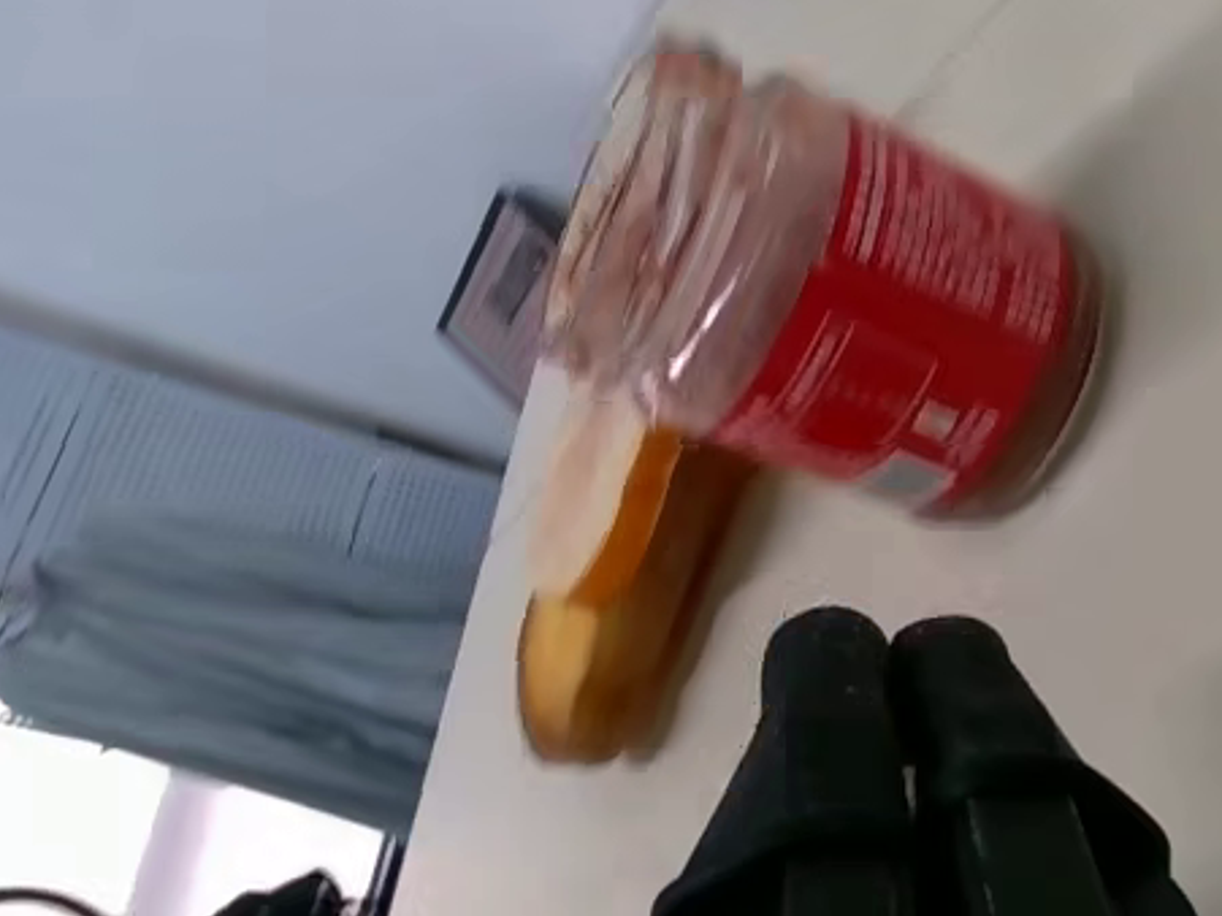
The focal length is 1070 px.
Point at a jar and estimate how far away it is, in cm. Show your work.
Location: (806, 291)
Opposite edges: (764, 460), (896, 130)
Span in the image = √((896 - 764)² + (460 - 130)²) = 355 px
Real span ≈ 5.7 cm
Depth = focal length · real span / span in the image = 1070 · 5.7 / 355 = 17.2 cm
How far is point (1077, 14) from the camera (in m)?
0.22
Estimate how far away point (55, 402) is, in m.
1.44
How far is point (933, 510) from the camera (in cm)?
19.3
